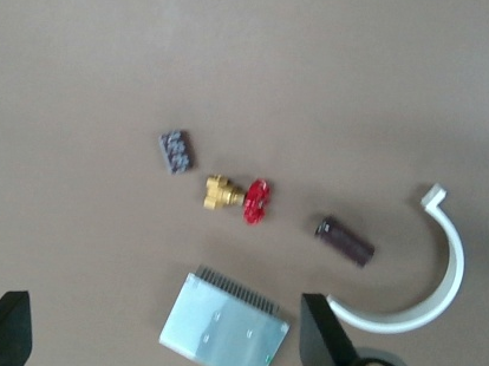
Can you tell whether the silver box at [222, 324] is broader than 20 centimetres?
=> No
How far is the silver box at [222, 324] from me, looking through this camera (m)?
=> 0.538 metres
